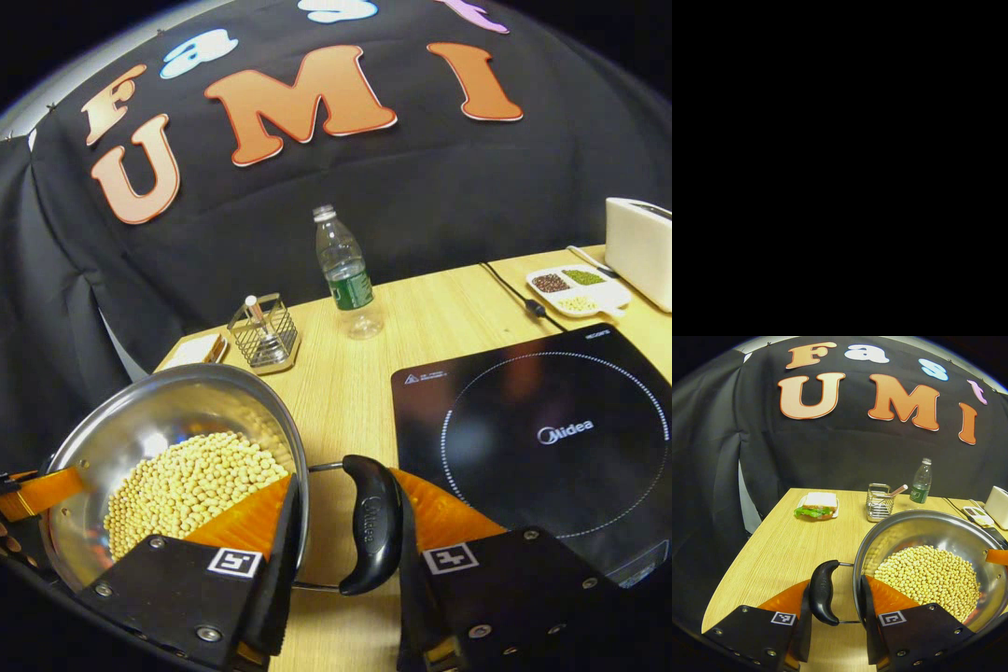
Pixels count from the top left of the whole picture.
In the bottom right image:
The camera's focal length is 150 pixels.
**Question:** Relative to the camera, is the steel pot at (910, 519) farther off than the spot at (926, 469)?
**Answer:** no

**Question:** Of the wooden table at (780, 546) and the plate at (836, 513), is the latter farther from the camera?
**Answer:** yes

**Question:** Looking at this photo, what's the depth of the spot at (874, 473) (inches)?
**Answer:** 28.4 in

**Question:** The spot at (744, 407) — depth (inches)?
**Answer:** 18.2 in

